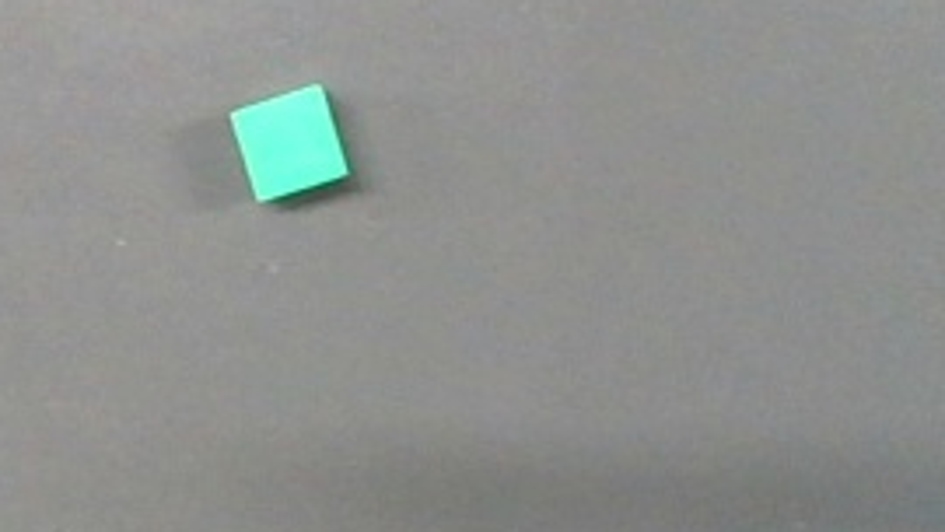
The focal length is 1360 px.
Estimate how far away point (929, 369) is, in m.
0.553
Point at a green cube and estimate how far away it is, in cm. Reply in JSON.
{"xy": [292, 145], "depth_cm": 51.6}
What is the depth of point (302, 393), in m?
0.559
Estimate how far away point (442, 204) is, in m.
0.545
